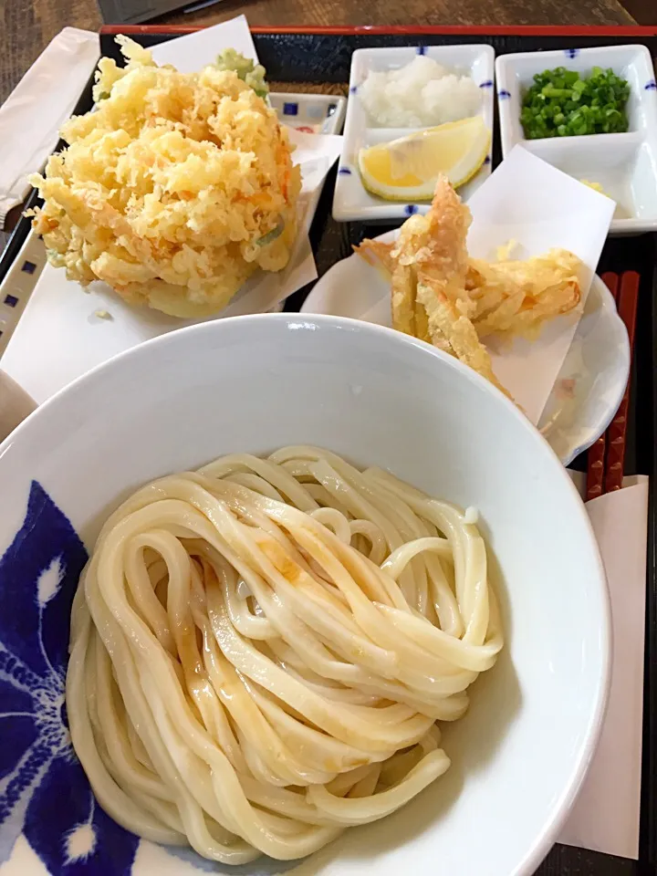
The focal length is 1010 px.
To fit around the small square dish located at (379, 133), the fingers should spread nine centimetres.
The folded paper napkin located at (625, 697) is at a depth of thirty-nine centimetres.
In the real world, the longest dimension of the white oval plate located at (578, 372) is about fifteen centimetres.
